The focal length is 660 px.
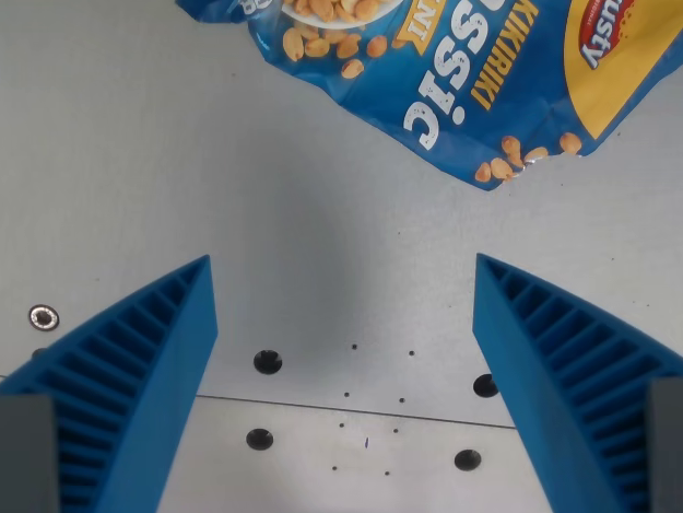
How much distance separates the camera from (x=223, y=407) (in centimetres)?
42.5

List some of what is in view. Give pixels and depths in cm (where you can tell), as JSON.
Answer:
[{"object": "blue snack bag", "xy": [464, 72], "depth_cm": 32.1}, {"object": "small metal ring", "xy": [44, 318]}]

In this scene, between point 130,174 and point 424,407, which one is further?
point 424,407

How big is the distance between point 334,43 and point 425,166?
81 millimetres

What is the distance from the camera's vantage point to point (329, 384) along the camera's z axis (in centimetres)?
41.9

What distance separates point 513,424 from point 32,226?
0.318m

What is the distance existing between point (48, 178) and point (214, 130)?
0.095 m

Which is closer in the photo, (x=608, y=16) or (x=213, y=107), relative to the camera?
(x=608, y=16)

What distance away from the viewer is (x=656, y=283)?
39.0 cm

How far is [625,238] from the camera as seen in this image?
1.242 ft

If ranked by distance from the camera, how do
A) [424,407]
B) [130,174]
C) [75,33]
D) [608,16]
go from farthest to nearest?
[424,407] → [130,174] → [75,33] → [608,16]

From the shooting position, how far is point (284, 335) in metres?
0.404

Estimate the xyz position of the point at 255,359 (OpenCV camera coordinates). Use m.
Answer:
(-0.054, 0.064, 0.411)

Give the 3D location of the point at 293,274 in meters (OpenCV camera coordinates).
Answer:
(-0.028, 0.010, 0.387)

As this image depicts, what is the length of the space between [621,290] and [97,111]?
12.21 inches

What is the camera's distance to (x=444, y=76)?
324 mm

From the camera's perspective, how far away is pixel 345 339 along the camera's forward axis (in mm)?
406

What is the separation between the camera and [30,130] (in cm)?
35.1
